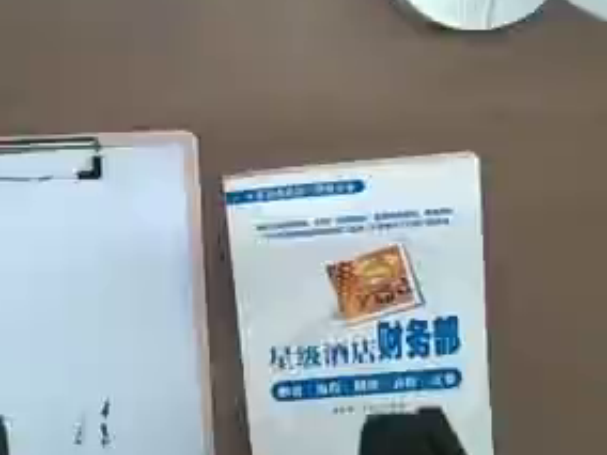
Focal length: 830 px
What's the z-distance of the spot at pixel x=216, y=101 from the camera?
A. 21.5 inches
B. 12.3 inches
A.
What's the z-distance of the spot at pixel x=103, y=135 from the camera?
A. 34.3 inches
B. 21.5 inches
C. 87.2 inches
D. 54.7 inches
B.
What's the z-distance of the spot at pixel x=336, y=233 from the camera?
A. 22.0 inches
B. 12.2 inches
A.
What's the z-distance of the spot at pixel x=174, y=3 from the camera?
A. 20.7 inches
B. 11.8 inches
A.
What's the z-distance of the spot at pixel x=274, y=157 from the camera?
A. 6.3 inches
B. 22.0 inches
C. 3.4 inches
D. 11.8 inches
B.
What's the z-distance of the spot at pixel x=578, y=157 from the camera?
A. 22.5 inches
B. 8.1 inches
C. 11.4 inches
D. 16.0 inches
A.
